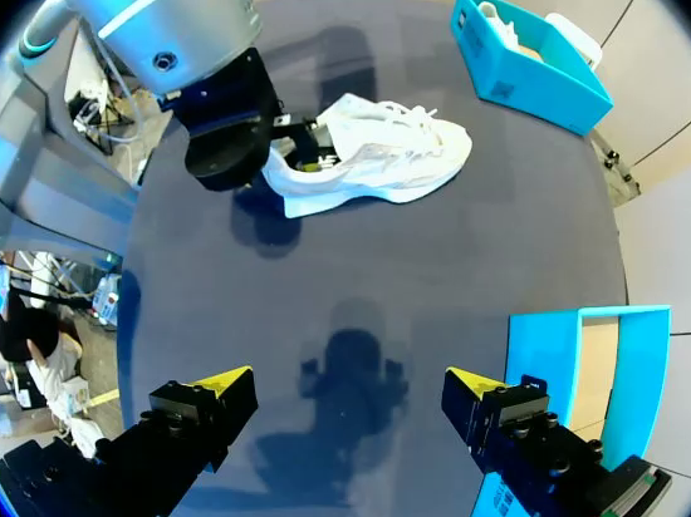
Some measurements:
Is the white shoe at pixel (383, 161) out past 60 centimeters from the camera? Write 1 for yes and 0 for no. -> 0
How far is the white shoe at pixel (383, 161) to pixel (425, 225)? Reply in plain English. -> Straight-line distance, the white shoe at pixel (383, 161) to pixel (425, 225): 11 centimeters.
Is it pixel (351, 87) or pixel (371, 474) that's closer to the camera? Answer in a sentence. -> When pixel (351, 87) and pixel (371, 474) are compared by distance to the camera, the closer is pixel (371, 474).
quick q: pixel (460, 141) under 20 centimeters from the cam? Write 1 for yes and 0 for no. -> 0
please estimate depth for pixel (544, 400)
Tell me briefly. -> Pixel (544, 400) appears at a camera distance of 6 centimeters.
